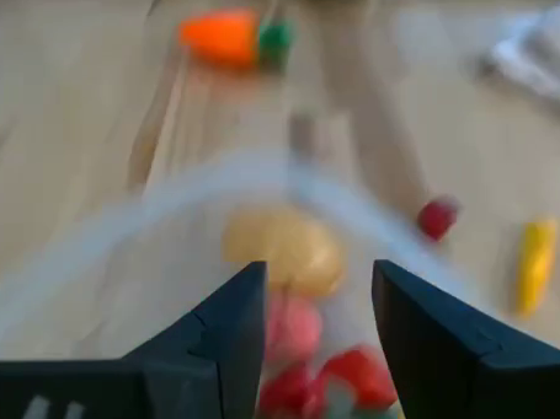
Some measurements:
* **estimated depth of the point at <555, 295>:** 8 in.
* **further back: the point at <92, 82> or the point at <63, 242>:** The point at <92, 82>.
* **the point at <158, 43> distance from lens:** 14 in.
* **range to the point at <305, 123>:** 11 in.
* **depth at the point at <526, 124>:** 11 in.
